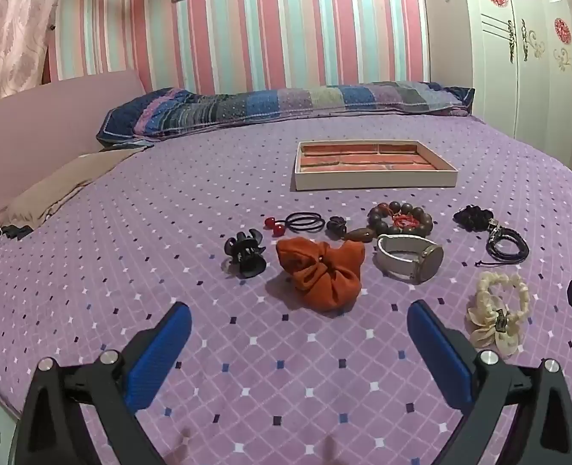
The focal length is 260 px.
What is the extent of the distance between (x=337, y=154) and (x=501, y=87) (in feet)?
4.644

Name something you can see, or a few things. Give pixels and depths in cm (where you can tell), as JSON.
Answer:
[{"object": "orange scrunchie", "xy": [319, 275], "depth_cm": 24.6}, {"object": "wooden bead bracelet", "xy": [399, 217]}, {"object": "white-strap watch", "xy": [410, 260]}, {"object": "beige cushion", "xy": [62, 183]}, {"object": "cream flower scrunchie", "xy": [498, 311], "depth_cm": 19.0}, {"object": "patchwork pillow", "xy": [279, 109], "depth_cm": 120.7}]

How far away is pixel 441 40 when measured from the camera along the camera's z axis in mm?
1226

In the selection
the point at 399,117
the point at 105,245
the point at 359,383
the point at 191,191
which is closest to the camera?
the point at 359,383

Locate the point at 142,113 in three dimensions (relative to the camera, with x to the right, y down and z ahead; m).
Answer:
(-0.888, -0.716, 1.322)

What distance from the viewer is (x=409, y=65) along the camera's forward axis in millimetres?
1534

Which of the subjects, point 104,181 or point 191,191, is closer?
point 191,191

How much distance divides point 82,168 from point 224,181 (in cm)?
82.3

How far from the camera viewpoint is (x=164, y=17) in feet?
4.496

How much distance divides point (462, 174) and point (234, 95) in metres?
1.480

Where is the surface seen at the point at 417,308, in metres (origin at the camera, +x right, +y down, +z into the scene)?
(0.054, 0.032, 0.096)

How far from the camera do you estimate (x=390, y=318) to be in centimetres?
22.6

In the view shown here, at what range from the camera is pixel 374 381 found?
0.603 feet

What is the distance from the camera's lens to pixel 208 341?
0.231 metres

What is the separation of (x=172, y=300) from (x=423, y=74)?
2.175 m

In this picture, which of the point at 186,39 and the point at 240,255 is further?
the point at 186,39

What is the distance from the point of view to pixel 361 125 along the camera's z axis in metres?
0.981

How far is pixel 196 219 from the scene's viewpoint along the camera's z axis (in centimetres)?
43.4
